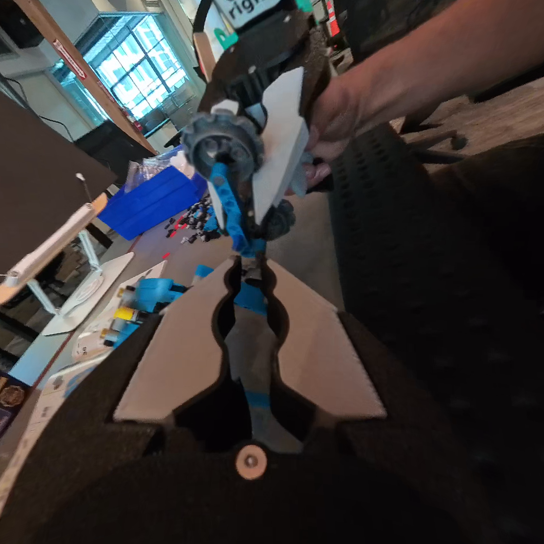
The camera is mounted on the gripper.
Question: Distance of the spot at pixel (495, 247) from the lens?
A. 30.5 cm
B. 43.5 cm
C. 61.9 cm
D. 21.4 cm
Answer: A

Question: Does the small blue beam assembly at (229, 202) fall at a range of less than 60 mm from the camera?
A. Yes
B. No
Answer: B

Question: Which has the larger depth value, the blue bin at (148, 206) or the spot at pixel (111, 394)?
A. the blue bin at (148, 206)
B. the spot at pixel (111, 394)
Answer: A

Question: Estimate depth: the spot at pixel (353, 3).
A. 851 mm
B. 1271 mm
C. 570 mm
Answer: B

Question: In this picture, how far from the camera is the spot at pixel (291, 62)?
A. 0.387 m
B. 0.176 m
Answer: B

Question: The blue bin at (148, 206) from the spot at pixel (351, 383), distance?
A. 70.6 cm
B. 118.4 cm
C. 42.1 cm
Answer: A

